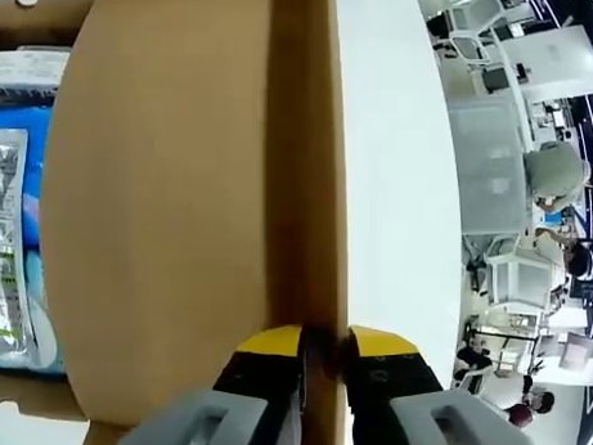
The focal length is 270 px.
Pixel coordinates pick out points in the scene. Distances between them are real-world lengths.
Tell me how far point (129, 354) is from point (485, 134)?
0.978 m

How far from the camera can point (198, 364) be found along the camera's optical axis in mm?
130

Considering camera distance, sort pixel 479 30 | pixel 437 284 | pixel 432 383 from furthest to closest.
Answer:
pixel 479 30, pixel 437 284, pixel 432 383

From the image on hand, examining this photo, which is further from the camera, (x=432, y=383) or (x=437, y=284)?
(x=437, y=284)

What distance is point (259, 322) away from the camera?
13.8 cm

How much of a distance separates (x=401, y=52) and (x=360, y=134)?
0.919 feet

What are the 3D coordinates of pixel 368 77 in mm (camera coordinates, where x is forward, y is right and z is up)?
(383, 114, 233)

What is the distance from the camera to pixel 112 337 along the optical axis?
0.120 metres

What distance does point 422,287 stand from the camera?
467 mm

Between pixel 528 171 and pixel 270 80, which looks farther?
pixel 528 171

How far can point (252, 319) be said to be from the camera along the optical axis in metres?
0.137

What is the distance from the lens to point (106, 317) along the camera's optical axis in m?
0.119

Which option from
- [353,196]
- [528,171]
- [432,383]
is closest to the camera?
[432,383]

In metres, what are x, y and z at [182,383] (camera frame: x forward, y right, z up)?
(0.127, -0.067, -0.094)

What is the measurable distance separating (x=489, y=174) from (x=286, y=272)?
2.749ft

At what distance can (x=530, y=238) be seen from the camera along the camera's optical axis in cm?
157.2

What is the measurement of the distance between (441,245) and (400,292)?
0.579 feet

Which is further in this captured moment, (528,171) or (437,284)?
(528,171)

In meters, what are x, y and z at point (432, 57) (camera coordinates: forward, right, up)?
(0.554, 0.355, 0.434)

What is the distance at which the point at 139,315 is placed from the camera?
0.407 ft

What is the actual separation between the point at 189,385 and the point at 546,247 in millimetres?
2299

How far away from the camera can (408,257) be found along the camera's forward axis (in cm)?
43.3

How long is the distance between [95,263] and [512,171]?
94.8cm
